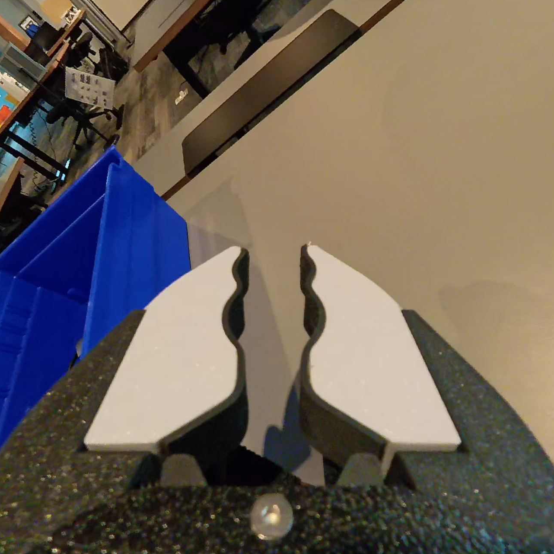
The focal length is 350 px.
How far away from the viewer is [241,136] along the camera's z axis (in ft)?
1.411

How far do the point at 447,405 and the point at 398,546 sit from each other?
0.032 metres

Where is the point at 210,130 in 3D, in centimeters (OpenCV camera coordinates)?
(-8.9, -19.5, 46.8)

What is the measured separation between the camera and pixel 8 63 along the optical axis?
3076mm

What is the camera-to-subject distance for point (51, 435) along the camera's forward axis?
6.3 cm

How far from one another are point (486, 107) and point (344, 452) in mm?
252

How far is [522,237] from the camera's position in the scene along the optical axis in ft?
0.596

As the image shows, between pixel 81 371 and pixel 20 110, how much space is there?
14.533ft

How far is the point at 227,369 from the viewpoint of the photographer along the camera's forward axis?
7.8 centimetres

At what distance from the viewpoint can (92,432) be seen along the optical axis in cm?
6.4

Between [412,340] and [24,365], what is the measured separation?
0.393 meters

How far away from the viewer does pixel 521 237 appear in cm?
18.2

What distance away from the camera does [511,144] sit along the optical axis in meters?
0.210

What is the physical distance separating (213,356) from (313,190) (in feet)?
0.769

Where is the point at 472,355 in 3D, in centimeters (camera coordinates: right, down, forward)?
(9.5, 3.8, 16.9)

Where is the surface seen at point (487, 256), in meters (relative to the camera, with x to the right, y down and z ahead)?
(0.112, -0.011, 0.187)

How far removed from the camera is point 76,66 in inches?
173.65
